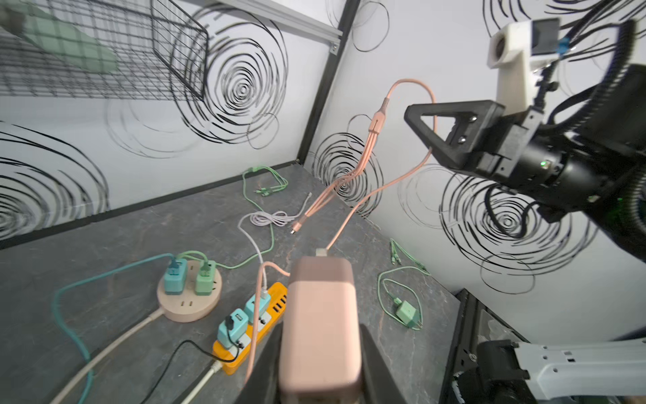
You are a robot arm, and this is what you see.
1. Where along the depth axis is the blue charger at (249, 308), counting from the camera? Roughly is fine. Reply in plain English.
Relative to the camera, the blue charger at (249, 308) sits at a depth of 37 cm.
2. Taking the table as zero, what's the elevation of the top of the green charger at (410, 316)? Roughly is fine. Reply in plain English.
The top of the green charger at (410, 316) is 3 cm above the table.
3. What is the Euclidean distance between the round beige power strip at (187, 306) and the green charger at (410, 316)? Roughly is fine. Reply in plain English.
Going straight from the round beige power strip at (187, 306) to the green charger at (410, 316) covers 47 cm.
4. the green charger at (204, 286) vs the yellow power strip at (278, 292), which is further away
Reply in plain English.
Of the green charger at (204, 286) and the yellow power strip at (278, 292), the one farther from the camera is the yellow power strip.
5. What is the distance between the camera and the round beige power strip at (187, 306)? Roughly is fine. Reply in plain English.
Along the camera's viewing axis, the round beige power strip at (187, 306) is 38 cm out.
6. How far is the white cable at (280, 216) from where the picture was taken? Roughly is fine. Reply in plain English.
The picture puts the white cable at (280, 216) at a depth of 65 cm.
